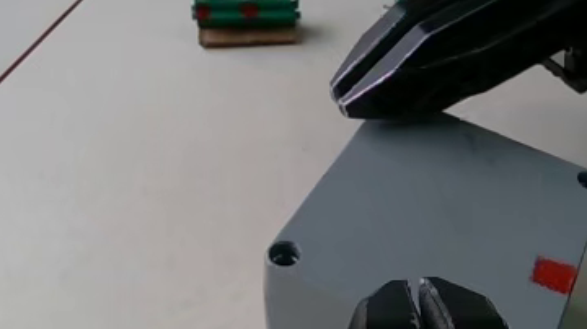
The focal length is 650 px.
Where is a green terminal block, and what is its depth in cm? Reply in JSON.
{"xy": [233, 18], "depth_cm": 28.7}
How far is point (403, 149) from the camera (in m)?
0.17
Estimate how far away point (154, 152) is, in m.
0.25
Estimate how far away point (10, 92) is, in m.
0.26
